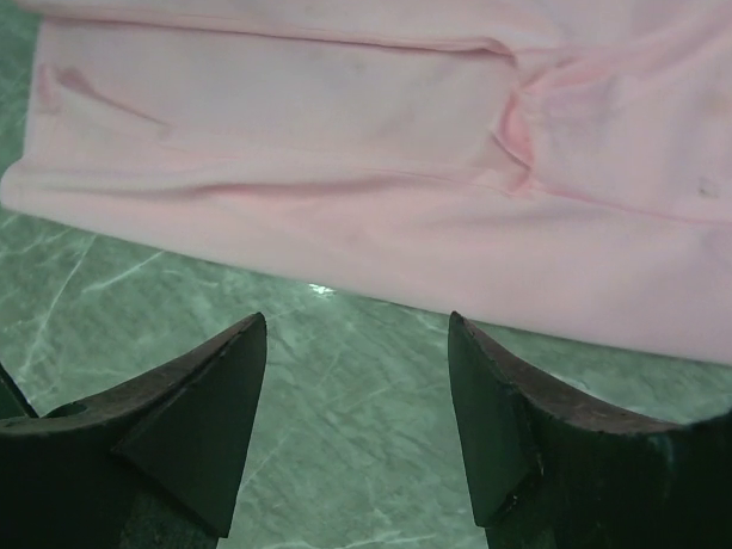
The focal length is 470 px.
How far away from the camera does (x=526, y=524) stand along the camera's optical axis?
2.99 inches

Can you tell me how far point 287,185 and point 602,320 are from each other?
8.05 inches

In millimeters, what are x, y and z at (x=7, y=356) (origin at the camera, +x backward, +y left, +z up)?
(-384, 293, -67)

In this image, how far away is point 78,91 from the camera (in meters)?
0.352

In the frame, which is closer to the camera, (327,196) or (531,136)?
(531,136)

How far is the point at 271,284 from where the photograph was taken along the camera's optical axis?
312mm

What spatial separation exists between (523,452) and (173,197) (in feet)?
1.034

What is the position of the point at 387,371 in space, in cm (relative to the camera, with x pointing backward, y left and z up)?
(-29.0, -1.3, -6.0)

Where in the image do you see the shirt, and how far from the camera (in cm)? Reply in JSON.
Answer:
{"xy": [338, 104], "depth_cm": 29.1}

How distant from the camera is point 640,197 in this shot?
0.247 m

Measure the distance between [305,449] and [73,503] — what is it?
263 millimetres

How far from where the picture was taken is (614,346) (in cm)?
25.3

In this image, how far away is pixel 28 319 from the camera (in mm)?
376

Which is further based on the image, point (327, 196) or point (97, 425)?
point (327, 196)

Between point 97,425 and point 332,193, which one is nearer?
point 97,425

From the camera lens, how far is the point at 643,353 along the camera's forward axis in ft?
0.816

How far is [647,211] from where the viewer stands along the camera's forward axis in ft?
0.807

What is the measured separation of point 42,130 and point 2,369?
0.196 meters
